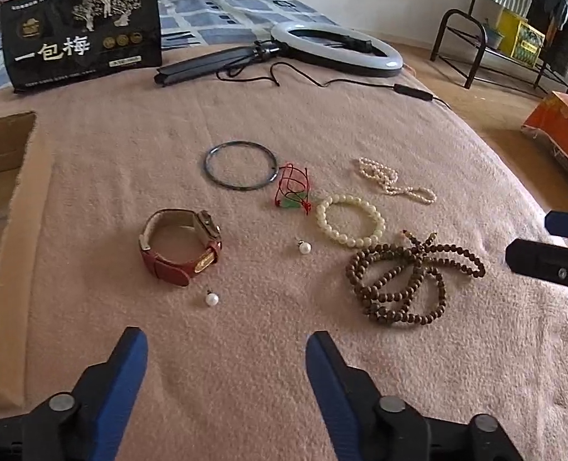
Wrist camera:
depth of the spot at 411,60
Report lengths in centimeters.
164.8 cm
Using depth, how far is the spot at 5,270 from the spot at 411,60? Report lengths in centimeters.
198.5 cm
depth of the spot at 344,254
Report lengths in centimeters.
27.1 cm
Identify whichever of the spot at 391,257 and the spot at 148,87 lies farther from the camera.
The spot at 148,87
